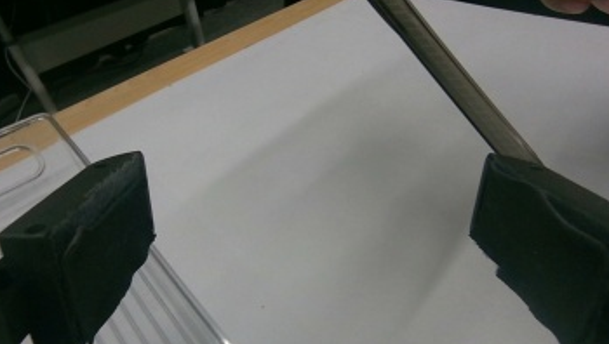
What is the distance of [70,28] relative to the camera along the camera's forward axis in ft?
4.83

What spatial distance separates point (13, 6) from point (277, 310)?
1.94 meters

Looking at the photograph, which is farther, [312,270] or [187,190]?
[187,190]

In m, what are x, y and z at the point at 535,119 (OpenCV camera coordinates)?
(0.210, -0.048, 0.355)

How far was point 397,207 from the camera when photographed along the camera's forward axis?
0.928ft

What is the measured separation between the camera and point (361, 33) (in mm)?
510

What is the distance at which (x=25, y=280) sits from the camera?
0.204 ft

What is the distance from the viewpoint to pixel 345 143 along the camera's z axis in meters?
0.34

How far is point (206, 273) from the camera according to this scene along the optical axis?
0.25 metres

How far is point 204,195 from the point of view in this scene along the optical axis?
0.995ft

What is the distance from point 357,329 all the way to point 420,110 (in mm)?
234

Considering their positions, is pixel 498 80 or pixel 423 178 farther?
pixel 498 80

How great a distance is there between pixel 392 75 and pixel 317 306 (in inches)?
11.35

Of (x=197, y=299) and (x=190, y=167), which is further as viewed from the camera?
(x=190, y=167)

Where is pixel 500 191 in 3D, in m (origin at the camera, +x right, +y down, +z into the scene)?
(0.045, 0.005, 0.088)

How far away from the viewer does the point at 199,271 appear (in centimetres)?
24.9

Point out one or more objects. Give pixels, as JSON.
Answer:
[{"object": "clear plastic tray", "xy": [171, 343]}]

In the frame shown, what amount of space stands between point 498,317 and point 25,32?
6.644 feet
